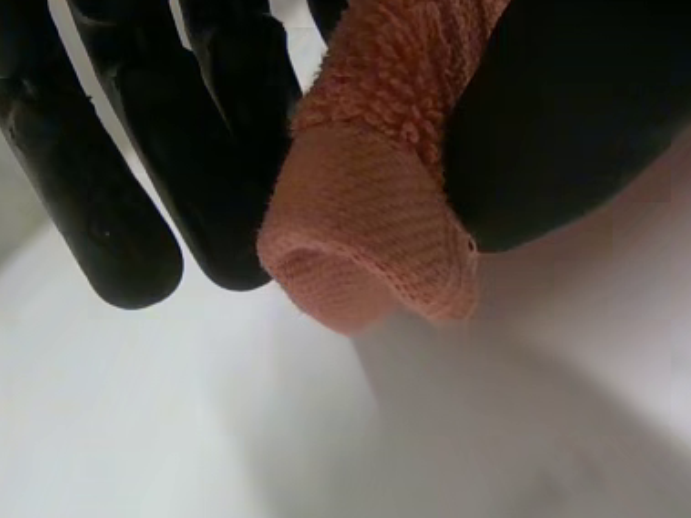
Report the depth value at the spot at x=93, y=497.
Depth: 281 millimetres.
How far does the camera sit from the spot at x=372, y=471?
Its depth is about 203 millimetres.
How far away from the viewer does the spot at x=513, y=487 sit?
173 millimetres from the camera.
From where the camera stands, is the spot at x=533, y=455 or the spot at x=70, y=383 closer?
The spot at x=533, y=455 is nearer.
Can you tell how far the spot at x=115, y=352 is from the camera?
362 millimetres or so.
